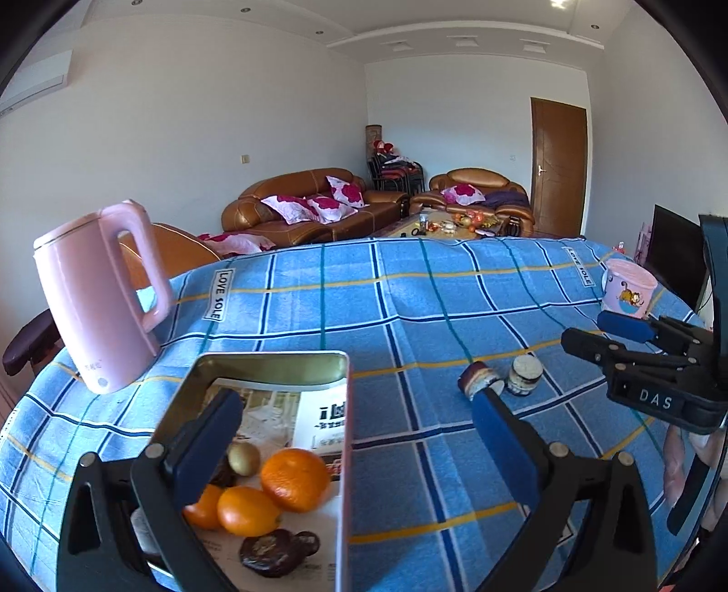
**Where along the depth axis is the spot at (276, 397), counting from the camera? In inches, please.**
9.4 in

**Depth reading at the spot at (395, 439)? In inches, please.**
7.8 in

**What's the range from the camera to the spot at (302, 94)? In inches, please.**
105.1 in

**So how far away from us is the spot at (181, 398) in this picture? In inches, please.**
7.4 in

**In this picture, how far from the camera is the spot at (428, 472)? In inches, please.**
6.5 in

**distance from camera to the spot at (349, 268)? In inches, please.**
15.8 in

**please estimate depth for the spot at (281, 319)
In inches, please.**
13.6 in

